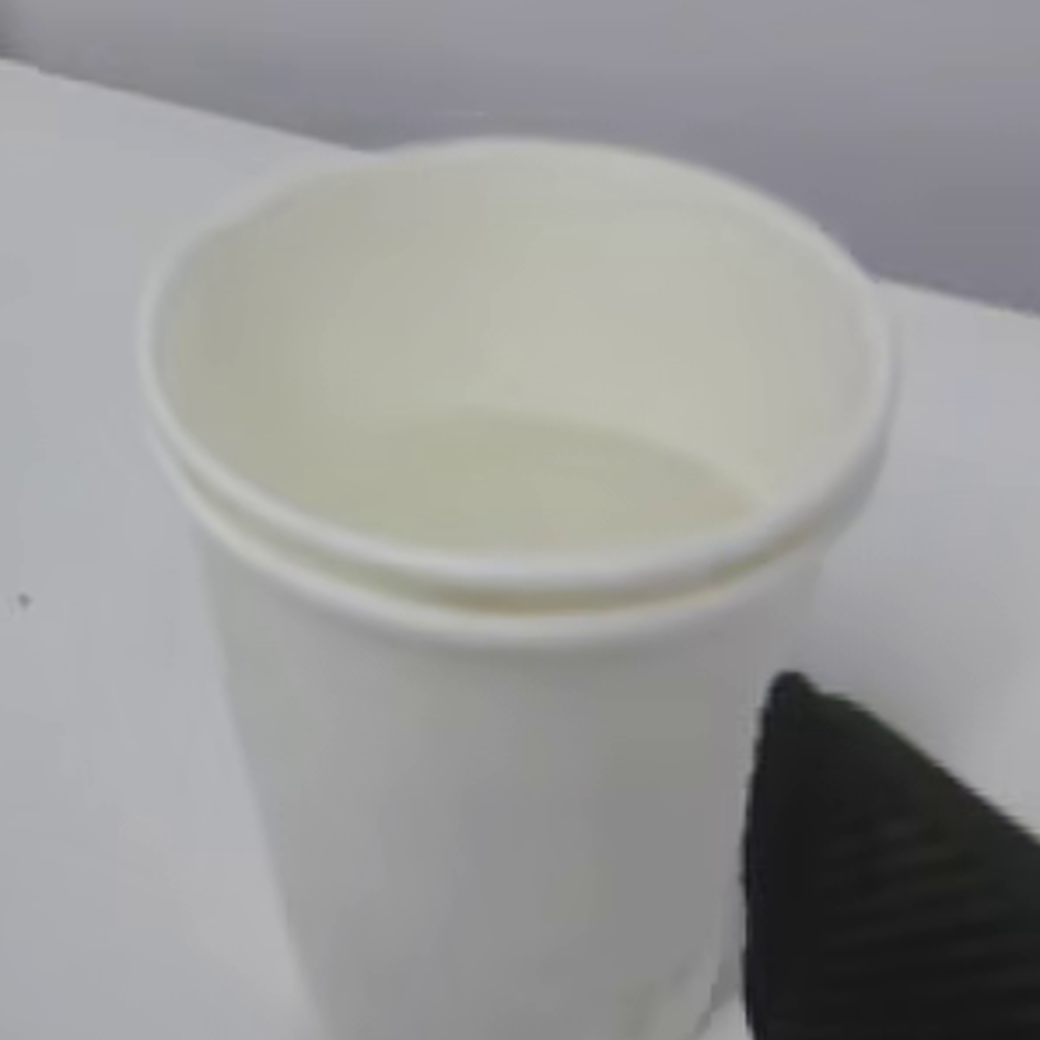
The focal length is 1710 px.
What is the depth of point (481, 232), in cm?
20.0
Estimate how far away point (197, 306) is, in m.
0.18
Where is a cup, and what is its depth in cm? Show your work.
Pixel: (523, 418)
Endpoints: (456, 146), (699, 1027)
Size in the image = sqrt((699 - 456)^2 + (1027 - 146)^2) = 914 px
Physical size ≈ 10.9 cm
Depth = focal length * physical size / size in the image = 1710 * 10.9 / 914 = 20.4 cm
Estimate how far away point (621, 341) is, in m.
0.20
